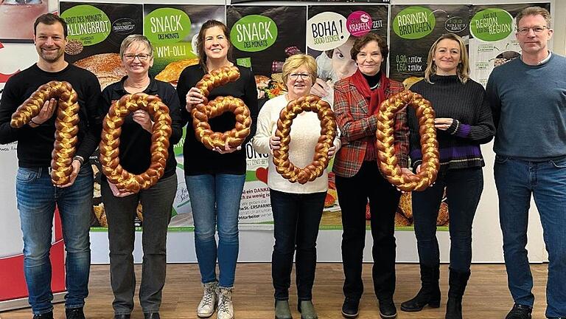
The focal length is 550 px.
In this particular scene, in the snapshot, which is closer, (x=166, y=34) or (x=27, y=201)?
(x=27, y=201)

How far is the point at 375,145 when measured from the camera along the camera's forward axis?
3240 millimetres

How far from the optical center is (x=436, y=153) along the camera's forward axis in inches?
123

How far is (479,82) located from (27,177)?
360cm

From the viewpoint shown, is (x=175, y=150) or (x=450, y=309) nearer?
(x=450, y=309)

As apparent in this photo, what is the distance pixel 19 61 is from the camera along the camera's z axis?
3740mm

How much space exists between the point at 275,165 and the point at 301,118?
0.33 meters

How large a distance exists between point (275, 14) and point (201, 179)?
6.28ft

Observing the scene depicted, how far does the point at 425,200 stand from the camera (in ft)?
11.3

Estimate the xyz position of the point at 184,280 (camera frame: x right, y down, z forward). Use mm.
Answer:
(-781, 962, 4379)

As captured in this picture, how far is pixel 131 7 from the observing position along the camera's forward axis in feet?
15.0

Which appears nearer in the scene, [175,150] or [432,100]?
[432,100]

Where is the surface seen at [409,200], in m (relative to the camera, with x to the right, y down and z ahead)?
(1.11, 0.36, 4.83)

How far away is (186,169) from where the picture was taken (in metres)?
3.37

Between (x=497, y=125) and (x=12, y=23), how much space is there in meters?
3.25

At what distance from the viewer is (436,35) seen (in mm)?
4668

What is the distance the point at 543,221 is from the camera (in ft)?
11.1

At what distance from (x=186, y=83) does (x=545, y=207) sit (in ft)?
7.49

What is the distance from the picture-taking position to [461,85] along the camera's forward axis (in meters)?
3.29

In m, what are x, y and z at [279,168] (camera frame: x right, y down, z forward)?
(-0.02, 0.05, 3.15)

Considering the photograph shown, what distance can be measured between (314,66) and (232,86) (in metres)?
0.50
